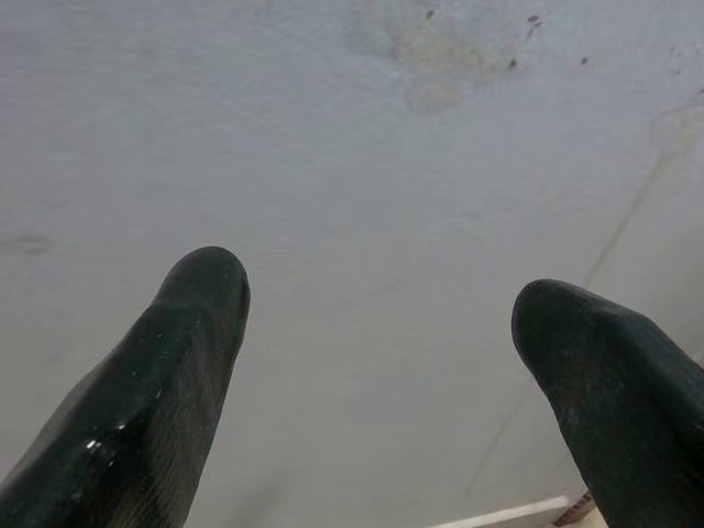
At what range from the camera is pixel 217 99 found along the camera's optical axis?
0.796 feet

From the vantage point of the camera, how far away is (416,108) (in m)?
0.28

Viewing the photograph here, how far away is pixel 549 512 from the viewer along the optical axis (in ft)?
2.74

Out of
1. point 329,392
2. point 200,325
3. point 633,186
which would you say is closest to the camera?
point 200,325

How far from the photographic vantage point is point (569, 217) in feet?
1.22

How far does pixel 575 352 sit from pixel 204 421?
0.07m

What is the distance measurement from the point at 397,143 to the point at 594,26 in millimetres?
142

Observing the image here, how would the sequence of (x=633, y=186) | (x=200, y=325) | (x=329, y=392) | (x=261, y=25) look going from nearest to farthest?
(x=200, y=325) → (x=261, y=25) → (x=633, y=186) → (x=329, y=392)

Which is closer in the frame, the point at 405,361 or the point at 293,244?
the point at 293,244

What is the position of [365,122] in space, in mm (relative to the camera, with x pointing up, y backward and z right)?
(87, -273, 9)

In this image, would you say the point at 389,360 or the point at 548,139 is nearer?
the point at 548,139

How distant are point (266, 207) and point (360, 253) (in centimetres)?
8.2

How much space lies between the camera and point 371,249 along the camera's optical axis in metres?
0.34

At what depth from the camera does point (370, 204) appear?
31.1cm

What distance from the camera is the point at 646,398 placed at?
0.06 metres

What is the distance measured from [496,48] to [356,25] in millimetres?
90

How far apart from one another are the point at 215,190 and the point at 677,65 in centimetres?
32.9

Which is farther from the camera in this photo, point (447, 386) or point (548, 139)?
point (447, 386)

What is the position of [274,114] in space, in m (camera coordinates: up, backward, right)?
(0.086, -0.256, -0.045)

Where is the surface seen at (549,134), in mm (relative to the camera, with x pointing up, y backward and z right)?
(92, -314, 142)

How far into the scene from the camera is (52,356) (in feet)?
1.05

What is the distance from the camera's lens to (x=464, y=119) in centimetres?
29.0

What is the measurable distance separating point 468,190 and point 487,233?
0.162 feet
